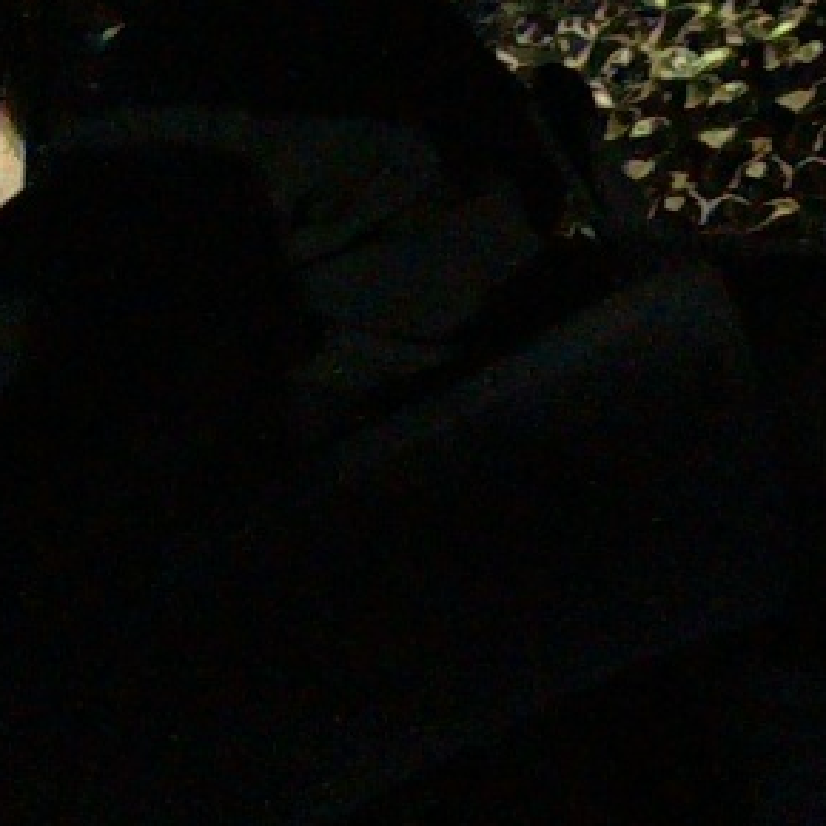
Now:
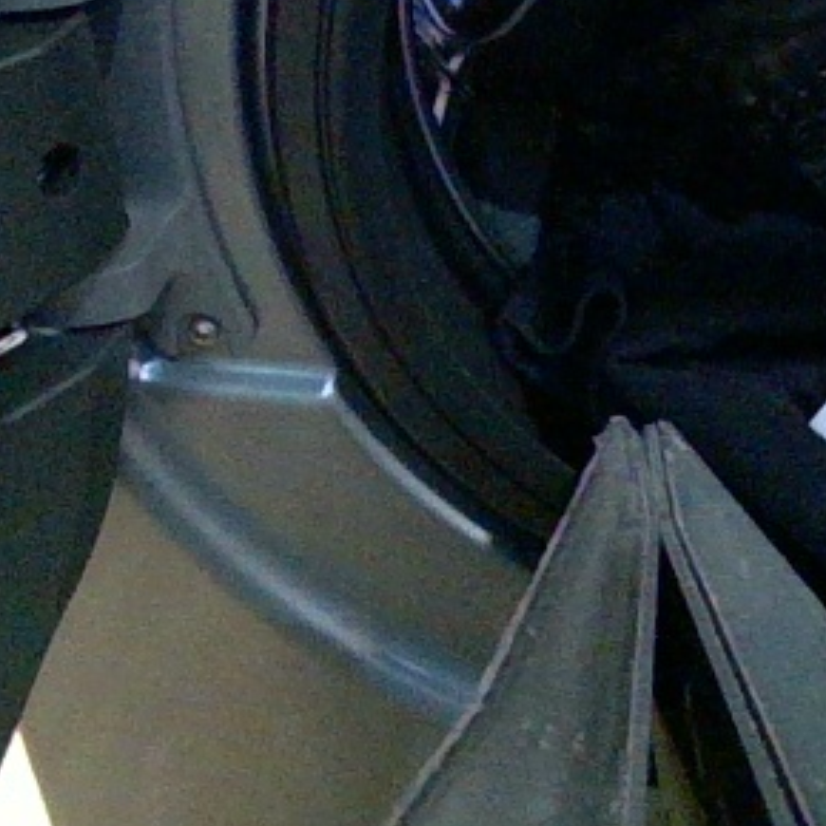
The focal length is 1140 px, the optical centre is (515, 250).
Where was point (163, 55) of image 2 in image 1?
out of view
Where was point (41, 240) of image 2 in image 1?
out of view
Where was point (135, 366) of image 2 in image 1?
out of view
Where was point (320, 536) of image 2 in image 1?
out of view
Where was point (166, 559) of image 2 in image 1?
out of view
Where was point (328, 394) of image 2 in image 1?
out of view
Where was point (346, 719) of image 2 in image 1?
out of view
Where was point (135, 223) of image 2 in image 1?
out of view
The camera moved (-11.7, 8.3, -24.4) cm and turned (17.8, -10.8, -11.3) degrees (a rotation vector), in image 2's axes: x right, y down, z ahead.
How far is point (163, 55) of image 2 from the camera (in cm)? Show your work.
Match in image 1: out of view, so can't triangulate
Depth by eye ~ 27.4 cm
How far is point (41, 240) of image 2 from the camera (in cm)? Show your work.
Match in image 1: out of view, so can't triangulate
Depth by eye ~ 25.3 cm
